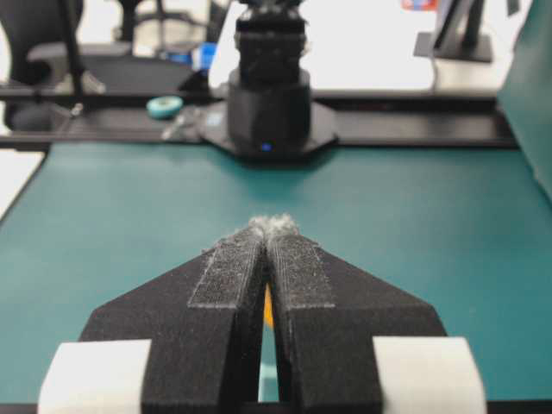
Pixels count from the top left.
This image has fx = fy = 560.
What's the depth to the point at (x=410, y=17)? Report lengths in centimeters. 129.9 cm
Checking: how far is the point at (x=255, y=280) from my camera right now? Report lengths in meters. 0.114 m
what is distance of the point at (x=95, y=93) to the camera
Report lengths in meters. 0.864 m
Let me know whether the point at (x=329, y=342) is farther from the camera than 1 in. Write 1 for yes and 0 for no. 1
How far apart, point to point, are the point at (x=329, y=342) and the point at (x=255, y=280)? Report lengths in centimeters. 3.7 cm
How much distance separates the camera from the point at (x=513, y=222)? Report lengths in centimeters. 65.0 cm
